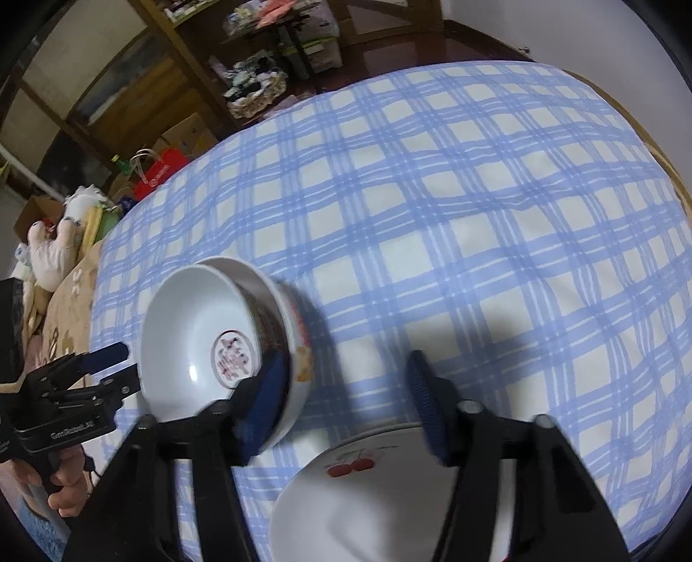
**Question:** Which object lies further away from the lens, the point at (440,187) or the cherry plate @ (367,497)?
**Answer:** the point at (440,187)

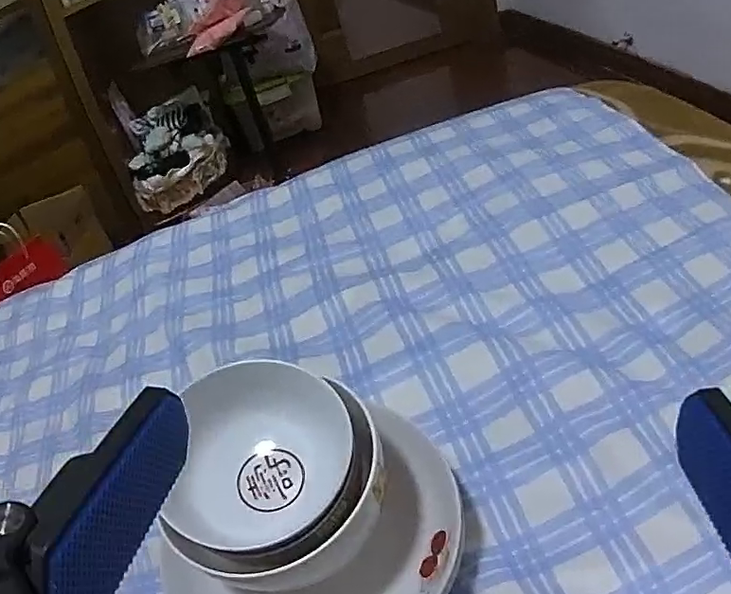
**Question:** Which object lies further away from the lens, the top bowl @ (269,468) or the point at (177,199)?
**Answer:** the point at (177,199)

